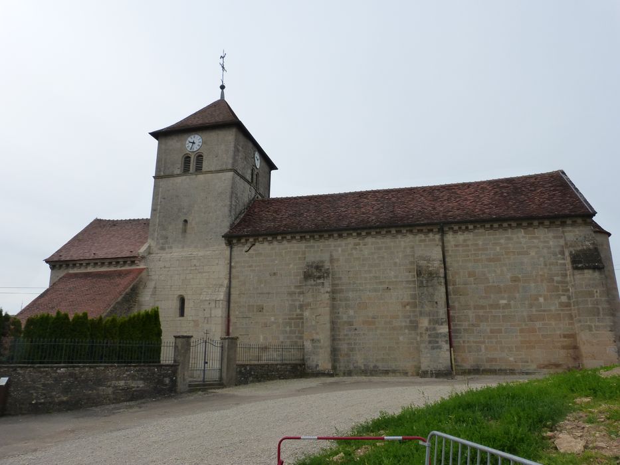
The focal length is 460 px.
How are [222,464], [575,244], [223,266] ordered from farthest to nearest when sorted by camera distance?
[223,266], [575,244], [222,464]

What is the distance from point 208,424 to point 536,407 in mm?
6462

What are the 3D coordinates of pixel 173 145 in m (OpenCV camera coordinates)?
(-7.55, -4.82, 25.14)

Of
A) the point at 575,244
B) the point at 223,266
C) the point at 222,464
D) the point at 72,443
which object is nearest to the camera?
the point at 222,464

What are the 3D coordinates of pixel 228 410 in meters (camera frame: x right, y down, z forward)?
(-2.05, 4.45, 11.42)

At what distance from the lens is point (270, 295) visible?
2089cm

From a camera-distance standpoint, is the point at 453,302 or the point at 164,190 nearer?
the point at 453,302

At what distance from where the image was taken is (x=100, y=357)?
47.6 ft

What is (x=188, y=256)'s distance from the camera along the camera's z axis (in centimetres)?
2248

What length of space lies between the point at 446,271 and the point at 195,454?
14258 mm

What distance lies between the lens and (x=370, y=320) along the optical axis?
64.2 feet

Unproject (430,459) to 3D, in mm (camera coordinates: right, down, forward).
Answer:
(1494, 2804, 5633)

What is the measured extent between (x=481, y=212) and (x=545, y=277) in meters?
3.61

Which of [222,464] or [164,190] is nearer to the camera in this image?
[222,464]

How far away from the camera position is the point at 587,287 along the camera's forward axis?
682 inches

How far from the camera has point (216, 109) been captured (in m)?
26.5

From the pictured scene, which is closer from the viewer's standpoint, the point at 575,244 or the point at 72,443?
the point at 72,443

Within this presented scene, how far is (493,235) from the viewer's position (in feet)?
62.9

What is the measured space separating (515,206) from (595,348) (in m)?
6.32

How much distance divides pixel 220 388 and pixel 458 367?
30.3 feet

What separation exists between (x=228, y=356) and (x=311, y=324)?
4197 millimetres

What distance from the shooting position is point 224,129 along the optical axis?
80.2 feet

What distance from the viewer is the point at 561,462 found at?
16.8 feet
